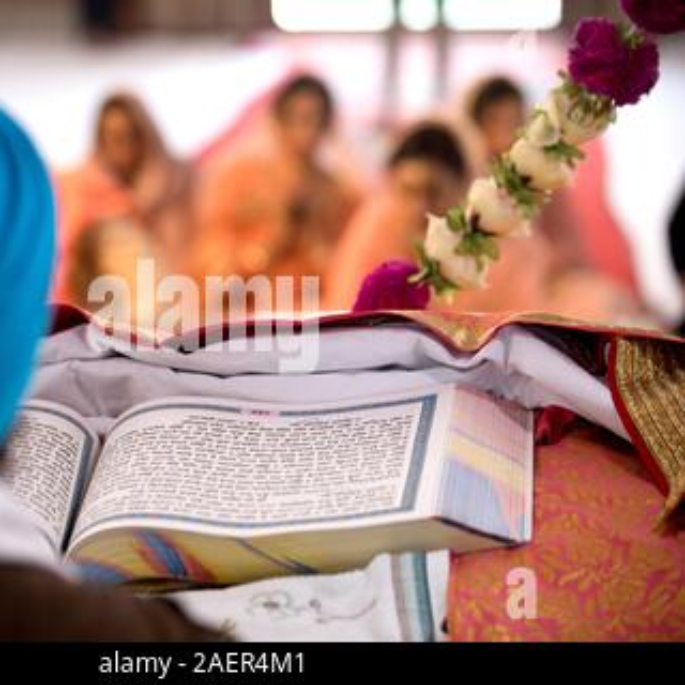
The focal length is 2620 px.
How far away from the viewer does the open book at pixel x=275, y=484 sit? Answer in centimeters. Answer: 254 cm
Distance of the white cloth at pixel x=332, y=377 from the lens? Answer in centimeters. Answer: 267 cm
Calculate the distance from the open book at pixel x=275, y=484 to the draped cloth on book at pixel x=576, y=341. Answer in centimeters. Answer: 37 cm
